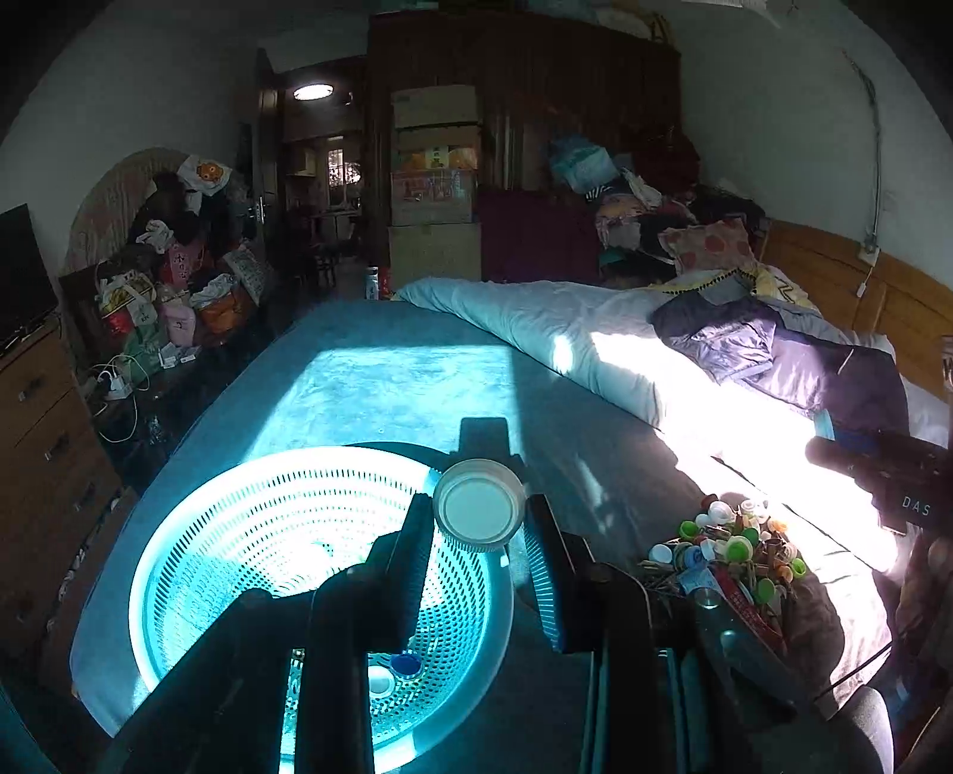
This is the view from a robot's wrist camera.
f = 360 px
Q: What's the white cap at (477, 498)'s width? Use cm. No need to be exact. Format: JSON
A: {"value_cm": 3}
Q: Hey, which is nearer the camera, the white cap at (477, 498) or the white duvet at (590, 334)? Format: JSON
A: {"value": "white cap"}
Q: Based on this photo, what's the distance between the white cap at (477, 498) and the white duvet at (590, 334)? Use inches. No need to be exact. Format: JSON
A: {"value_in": 29}
